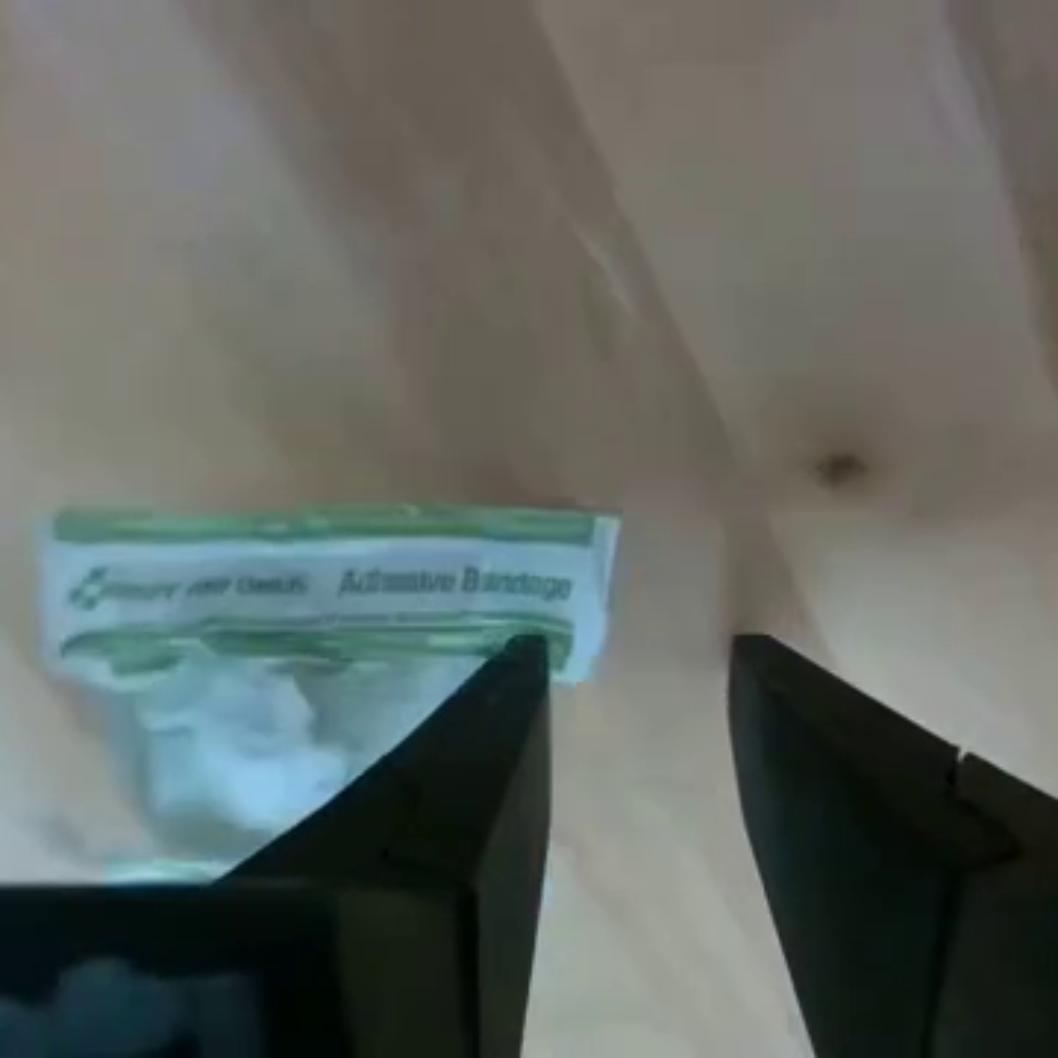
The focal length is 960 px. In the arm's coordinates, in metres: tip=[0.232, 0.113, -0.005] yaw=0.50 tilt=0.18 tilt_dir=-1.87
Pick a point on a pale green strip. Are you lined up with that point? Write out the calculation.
Pale green strip: pixel (324, 524)
Going straight down, the gripper lands at: (669, 664)
Offset right in the image ≈ -0.040 m
Offset up in the image ≈ 0.017 m
Image right, in the arm's axes = (cos(yaw), sin(yaw)) = (cos(0.50), sin(0.50)) = (0.878, 0.479)
Image up, in the arm's axes = (-sin(yaw), cos(yaw)) = (-0.479, 0.878)
Move = offset right · image right + offset up · image up = -0.040 · (0.878, 0.479) + 0.017 · (-0.479, 0.878) = (-0.043, -0.004) m
Goal = tip + move = (0.232, 0.113) + (-0.043, -0.004) = (0.189, 0.109) m
Length of the move = √((-0.043)² + (-0.004)²) = 0.043 m
Lined up (within 0.02 m)? 0.043 ≥ 0.02, so no
